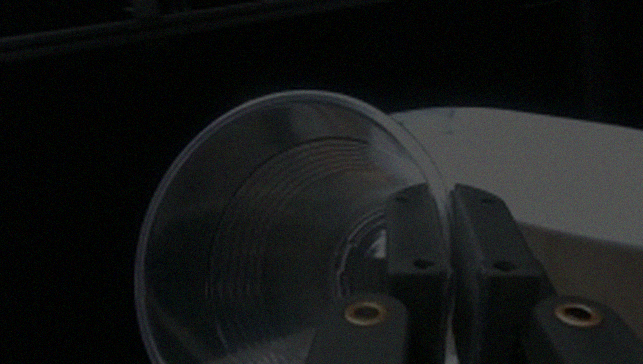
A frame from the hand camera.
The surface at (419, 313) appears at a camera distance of 80 mm.
